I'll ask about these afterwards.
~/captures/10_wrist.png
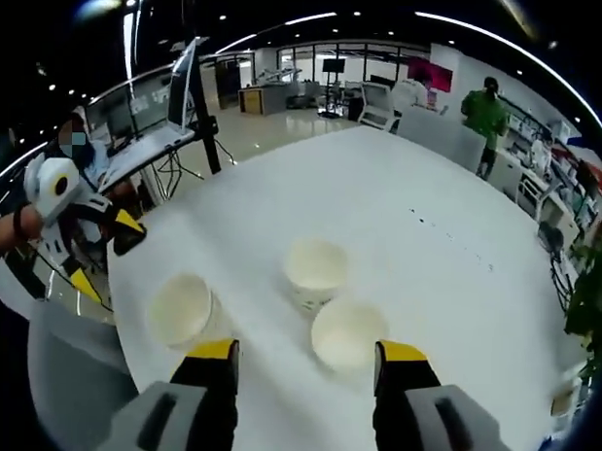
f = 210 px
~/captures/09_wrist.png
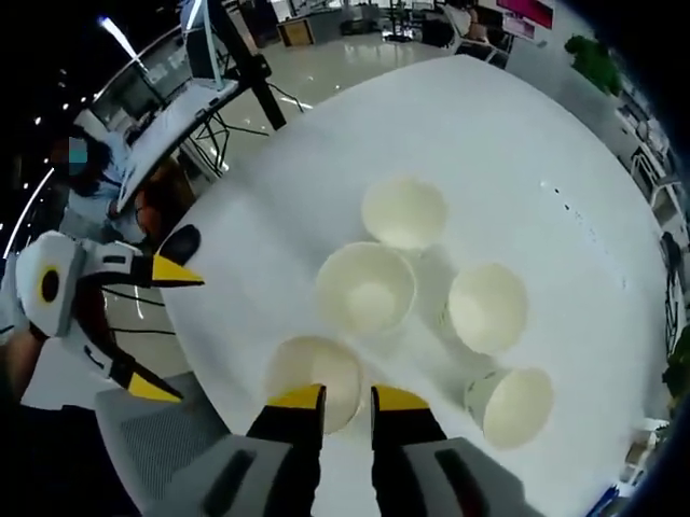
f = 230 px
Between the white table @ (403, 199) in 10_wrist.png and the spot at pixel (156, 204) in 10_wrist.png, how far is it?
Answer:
189.2 centimetres
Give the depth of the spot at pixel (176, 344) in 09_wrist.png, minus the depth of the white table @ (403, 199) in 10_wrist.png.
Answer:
53.3 centimetres
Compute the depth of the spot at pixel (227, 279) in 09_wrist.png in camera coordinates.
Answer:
28.1 centimetres
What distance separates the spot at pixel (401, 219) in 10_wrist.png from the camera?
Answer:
39.0 centimetres
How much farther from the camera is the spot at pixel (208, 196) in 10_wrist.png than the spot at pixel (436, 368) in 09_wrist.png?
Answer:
24.9 centimetres
